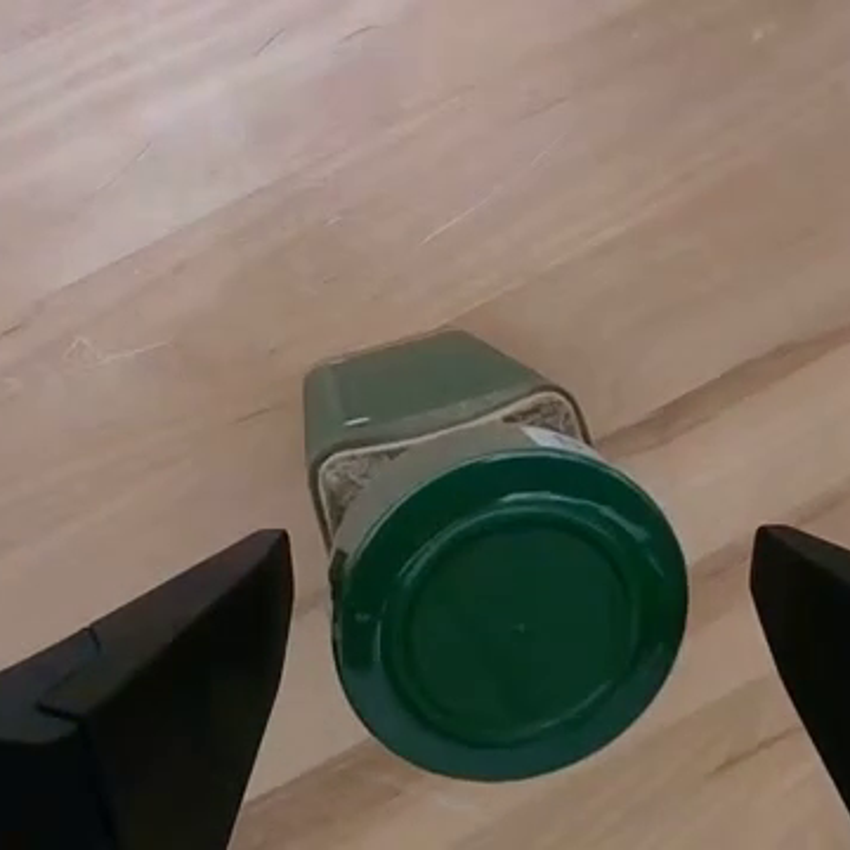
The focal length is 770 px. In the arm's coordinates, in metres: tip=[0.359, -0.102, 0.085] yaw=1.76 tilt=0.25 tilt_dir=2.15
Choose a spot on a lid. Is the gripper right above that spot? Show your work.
Lid: at (513, 586)
Spot straight below the gripper: (513, 566)
Offset right in the picture ~ -0.006 m
Offset up in the picture ~ 0.006 m (measured parallel to the ground, though from here the point appears below the landing spot)
Picture right, in the arm's axes = (cos(yaw), sin(yaw)) = (cos(1.76), sin(1.76)) = (-0.188, 0.982)
Picture up, in the arm's axes = (-sin(yaw), cos(yaw)) = (-0.982, -0.188)
Move = offset right * picture right + offset up * picture up = -0.006 * (-0.188, 0.982) + 0.006 * (-0.982, -0.188) = (-0.005, -0.007) m
New position = tip + move = (0.359, -0.102) + (-0.005, -0.007) = (0.354, -0.109) m
Length of the move = sqrt((-0.005)**2 + (-0.007)**2) = 0.009 m
Lined up (within 0.02 m)? 0.009 < 0.02, so yes
